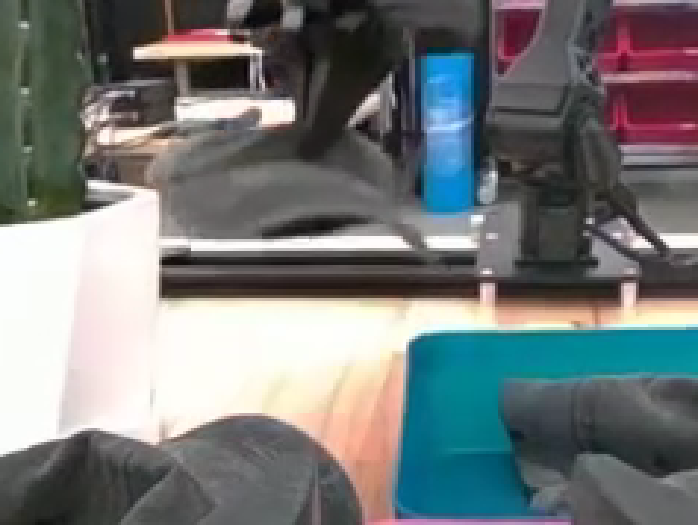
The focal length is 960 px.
| the spot at pixel <290, 467> depth value | 0.418 meters. |
| depth reading for the spot at pixel <434, 367> | 0.504 meters. |
| lens-to-spot at pixel <402, 45> distance | 0.552 meters. |
| measured distance the spot at pixel <446, 322> to the spot at pixel <402, 45> | 0.243 meters. |
| range to the spot at pixel <122, 423> | 0.529 meters. |
| point-to-point distance the spot at pixel <122, 423>–the spot at pixel <63, 78> | 0.187 meters. |
| the spot at pixel <452, 402> depth from viewpoint | 0.509 meters. |
